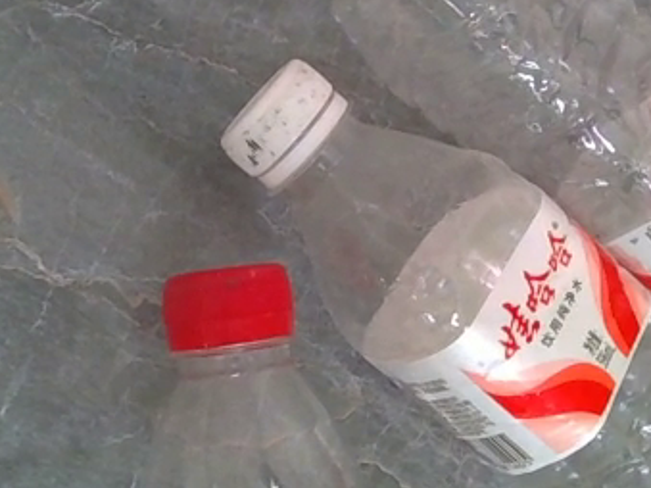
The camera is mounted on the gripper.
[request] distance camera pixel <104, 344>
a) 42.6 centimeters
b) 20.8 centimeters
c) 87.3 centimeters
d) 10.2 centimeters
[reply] b
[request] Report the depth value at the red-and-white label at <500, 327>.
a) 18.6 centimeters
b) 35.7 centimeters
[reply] a
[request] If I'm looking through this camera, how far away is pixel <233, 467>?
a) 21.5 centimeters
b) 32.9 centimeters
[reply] a
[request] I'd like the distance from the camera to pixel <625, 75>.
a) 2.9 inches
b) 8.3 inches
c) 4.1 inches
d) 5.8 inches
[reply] b
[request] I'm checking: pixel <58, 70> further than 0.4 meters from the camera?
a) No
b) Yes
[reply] a
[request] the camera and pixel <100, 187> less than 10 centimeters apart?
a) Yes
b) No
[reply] b
